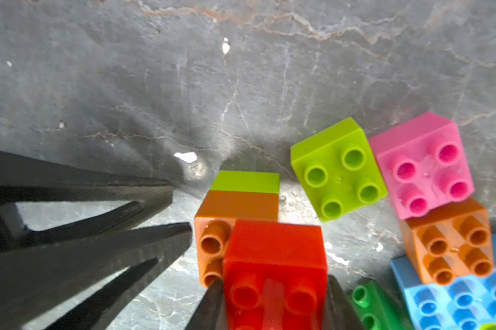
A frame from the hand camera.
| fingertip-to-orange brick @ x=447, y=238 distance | 8.1 cm |
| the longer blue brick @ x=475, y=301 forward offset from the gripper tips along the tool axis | 1.7 cm |
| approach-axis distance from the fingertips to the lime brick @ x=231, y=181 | 3.7 cm |
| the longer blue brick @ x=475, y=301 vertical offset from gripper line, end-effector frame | down by 3.0 cm |
